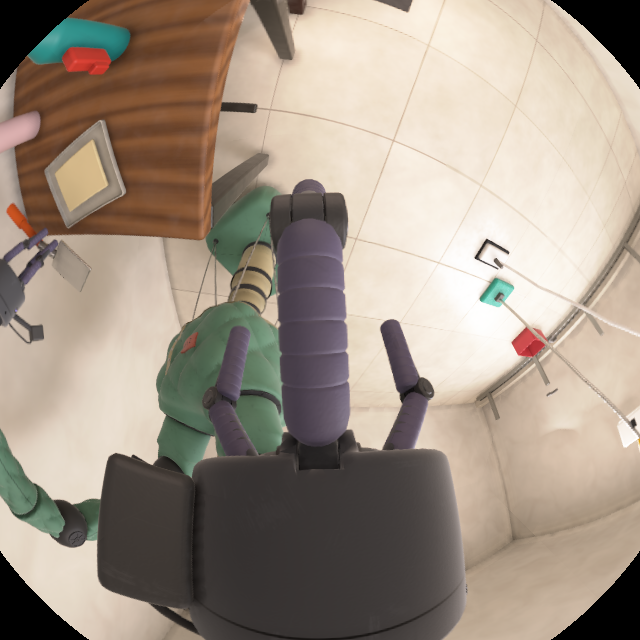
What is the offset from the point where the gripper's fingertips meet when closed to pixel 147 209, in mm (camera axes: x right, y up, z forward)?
(-311, 188, 189)

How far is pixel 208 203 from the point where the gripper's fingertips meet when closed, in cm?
35.6

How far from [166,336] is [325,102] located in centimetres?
170.6

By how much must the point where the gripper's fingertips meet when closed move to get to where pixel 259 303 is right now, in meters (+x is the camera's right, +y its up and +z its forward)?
(-0.214, 0.045, 0.704)

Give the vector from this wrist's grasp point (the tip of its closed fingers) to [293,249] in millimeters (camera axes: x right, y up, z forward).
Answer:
(-1, -1, -89)

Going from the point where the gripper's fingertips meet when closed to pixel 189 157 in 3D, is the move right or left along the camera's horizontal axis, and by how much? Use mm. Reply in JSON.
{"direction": "left", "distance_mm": 201}

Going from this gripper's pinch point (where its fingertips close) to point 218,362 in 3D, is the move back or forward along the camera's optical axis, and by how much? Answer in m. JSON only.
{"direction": "forward", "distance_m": 0.315}

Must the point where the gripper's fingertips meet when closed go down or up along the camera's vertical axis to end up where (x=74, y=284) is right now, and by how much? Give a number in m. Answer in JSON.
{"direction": "up", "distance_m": 0.046}

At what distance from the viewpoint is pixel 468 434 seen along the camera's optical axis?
9.766 feet

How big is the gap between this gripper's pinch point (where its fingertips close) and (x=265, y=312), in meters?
1.564

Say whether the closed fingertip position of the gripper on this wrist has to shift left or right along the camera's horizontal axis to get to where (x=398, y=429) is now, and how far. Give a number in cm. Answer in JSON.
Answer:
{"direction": "right", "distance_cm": 3.9}

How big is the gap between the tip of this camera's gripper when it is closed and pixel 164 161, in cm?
37.2

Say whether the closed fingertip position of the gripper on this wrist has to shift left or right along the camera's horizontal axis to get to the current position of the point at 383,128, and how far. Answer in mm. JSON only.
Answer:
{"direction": "right", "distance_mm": 294}

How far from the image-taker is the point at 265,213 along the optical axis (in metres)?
0.938

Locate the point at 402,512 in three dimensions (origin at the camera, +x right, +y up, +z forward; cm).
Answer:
(1.5, -3.5, 3.2)

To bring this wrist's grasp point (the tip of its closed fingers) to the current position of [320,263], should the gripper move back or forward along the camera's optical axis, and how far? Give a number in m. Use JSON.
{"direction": "back", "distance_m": 0.090}

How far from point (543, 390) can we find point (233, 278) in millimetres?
4024

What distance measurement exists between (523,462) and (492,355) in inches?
80.17

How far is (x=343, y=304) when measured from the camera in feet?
0.148

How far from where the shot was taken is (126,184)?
0.276m
